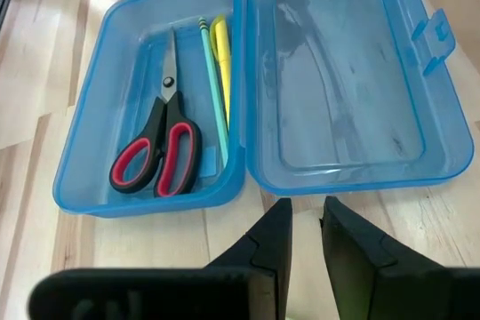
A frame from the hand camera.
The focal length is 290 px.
Question: Suppose you trimmed away the right half of the picture. Would most of the red-handled scissors near column 158, row 144 remain?
Answer: yes

Question: After a horizontal flip of this photo, the red-handled scissors near column 158, row 144 would be on which side of the gripper: left or right?
Answer: right

